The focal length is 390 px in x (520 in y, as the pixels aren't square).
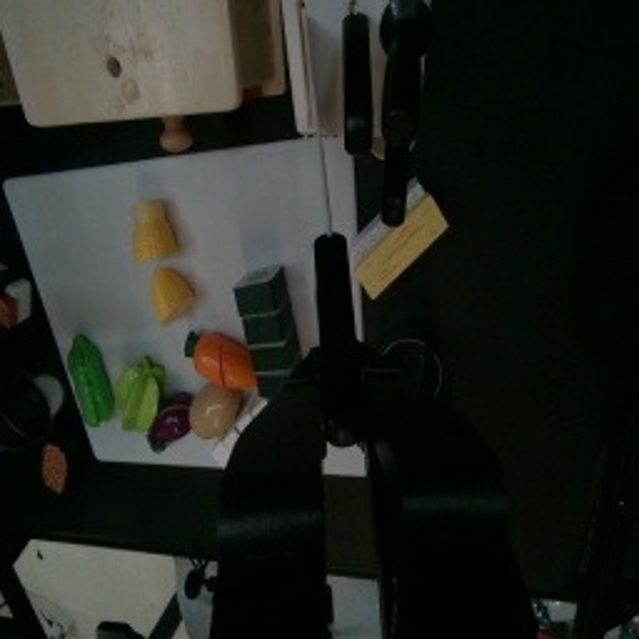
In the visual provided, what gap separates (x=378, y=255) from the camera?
1.035 feet

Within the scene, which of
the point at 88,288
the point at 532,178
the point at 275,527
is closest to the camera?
the point at 275,527

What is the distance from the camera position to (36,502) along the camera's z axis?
578 millimetres

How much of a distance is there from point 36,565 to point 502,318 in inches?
87.78

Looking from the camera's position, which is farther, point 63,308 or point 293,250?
point 63,308

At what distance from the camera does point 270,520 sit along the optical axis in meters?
0.071

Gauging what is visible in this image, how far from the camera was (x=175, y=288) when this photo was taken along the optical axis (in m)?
0.375

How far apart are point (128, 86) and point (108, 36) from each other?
0.072 feet

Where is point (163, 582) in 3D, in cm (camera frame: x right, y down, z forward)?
(-64.8, 81.7, 159.8)

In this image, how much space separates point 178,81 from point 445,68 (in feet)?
0.627

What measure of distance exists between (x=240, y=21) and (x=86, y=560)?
77.40 inches

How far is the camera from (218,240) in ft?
1.225

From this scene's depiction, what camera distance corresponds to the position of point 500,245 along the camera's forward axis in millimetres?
325

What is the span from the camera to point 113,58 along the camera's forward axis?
9.19 inches

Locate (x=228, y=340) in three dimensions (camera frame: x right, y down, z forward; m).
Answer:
(-0.093, 0.017, 0.396)

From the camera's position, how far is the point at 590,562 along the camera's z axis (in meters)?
0.405

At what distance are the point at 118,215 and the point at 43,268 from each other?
118 millimetres

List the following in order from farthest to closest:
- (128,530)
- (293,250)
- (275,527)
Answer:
(128,530) → (293,250) → (275,527)

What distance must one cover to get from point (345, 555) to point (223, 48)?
1.419 ft

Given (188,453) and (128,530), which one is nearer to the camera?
(188,453)

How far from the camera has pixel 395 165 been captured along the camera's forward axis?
198mm

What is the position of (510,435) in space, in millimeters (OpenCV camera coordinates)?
(185, 86, 381)

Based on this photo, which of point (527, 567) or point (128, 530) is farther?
point (128, 530)
